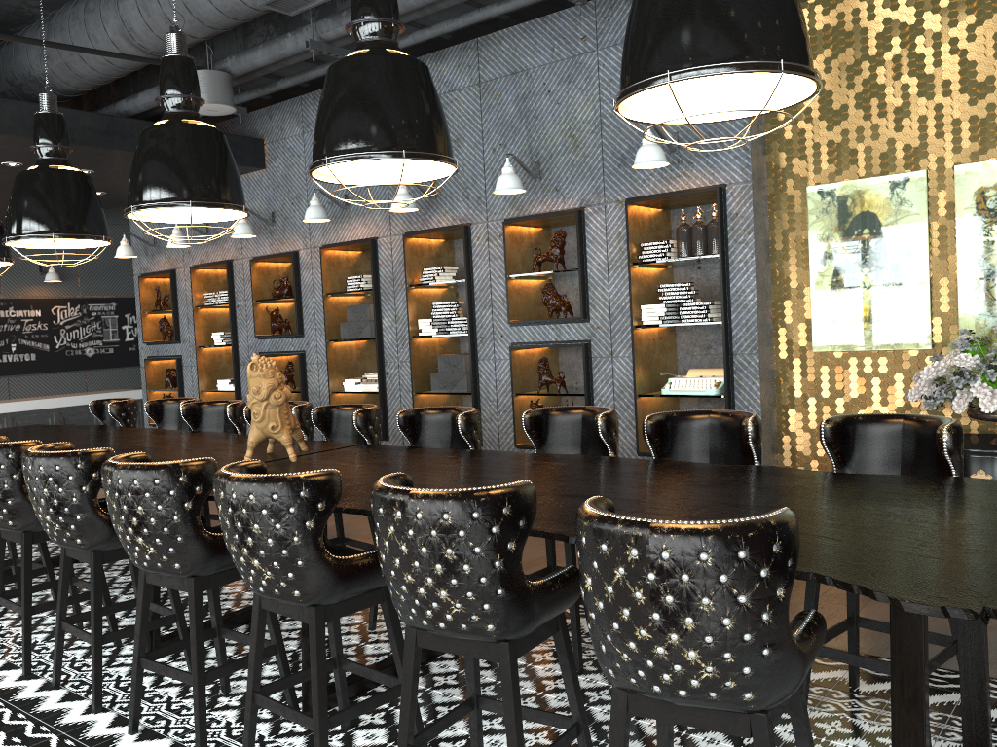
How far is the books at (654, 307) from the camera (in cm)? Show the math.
Edge pixels: (640, 308), (665, 307)
True size ≈ 18.2 cm
Size in the image = √((665 - 640)² + (308 - 307)²) = 25 px
Focal length ≈ 860 px
Distance from the camera = focal length · true size / size in the image = 860 · 18.2 / 25 = 626.1 cm
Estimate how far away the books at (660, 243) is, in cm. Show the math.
Edge pixels: (640, 243), (676, 243)
True size ≈ 25.5 cm
Size in the image = 676 - 640 = 36 px
Distance from the camera = focal length · true size / size in the image = 860 · 25.5 / 36 = 609.2 cm
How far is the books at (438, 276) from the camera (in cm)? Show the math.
Edge pixels: (421, 277), (454, 276)
True size ≈ 29.0 cm
Size in the image = √((454 - 421)² + (277 - 276)²) = 33 px
Distance from the camera = focal length · true size / size in the image = 860 · 29.0 / 33 = 755.8 cm
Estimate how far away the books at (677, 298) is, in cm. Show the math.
Edge pixels: (658, 299), (694, 296)
True size ≈ 25.6 cm
Size in the image = √((694 - 658)² + (299 - 296)²) = 36 px
Distance from the camera = focal length · true size / size in the image = 860 · 25.6 / 36 = 611.6 cm
